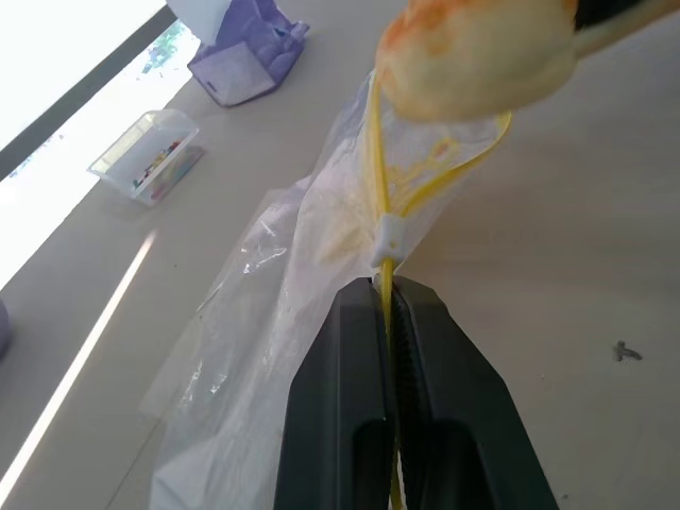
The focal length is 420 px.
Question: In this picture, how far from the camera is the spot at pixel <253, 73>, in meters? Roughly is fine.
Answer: About 0.44 m.

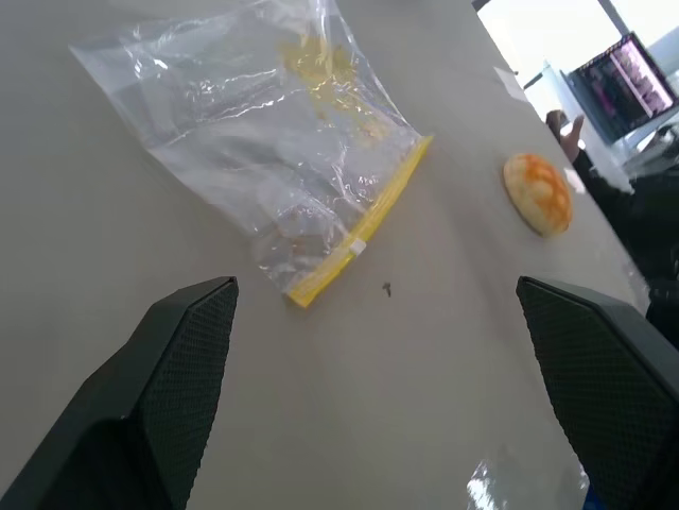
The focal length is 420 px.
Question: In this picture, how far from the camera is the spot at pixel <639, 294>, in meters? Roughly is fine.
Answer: About 0.57 m.

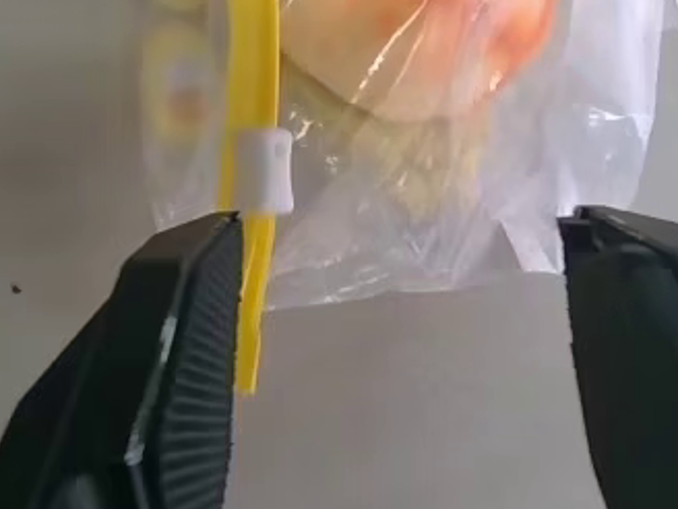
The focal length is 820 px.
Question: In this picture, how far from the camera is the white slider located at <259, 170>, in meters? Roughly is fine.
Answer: About 0.10 m.

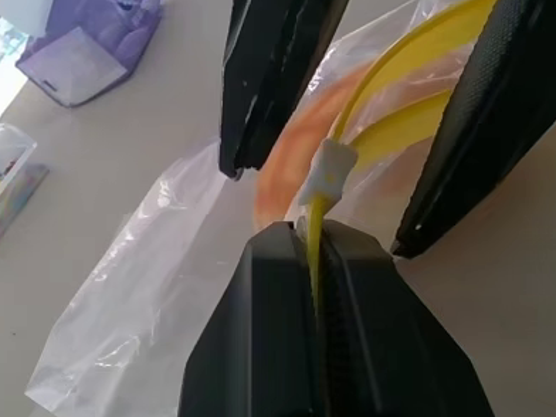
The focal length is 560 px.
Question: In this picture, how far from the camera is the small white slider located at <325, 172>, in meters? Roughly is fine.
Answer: About 0.10 m.

